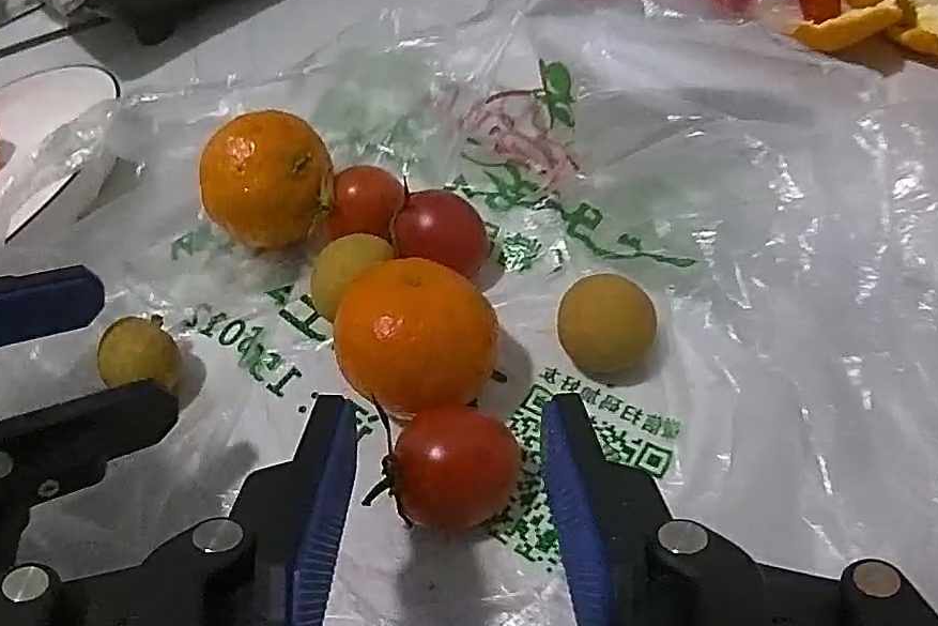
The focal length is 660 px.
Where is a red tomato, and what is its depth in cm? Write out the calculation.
Location: (434, 227)
Edges: (397, 215), (488, 244)
Apparent size = √((488 - 397)² + (244 - 215)²) = 96 px
True size ≈ 2.7 cm
Depth = focal length × true size / apparent size = 660 × 2.7 / 96 = 18.6 cm
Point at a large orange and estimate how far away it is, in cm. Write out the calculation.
Location: (416, 333)
Edges: (336, 354), (495, 315)
Apparent size = √((495 - 336)² + (354 - 315)²) = 164 px
True size ≈ 3.9 cm
Depth = focal length × true size / apparent size = 660 × 3.9 / 164 = 15.7 cm
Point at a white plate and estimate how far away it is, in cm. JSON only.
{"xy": [30, 106], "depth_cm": 30.4}
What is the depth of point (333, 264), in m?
0.18
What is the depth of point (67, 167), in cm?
19.6
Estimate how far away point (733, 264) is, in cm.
15.3
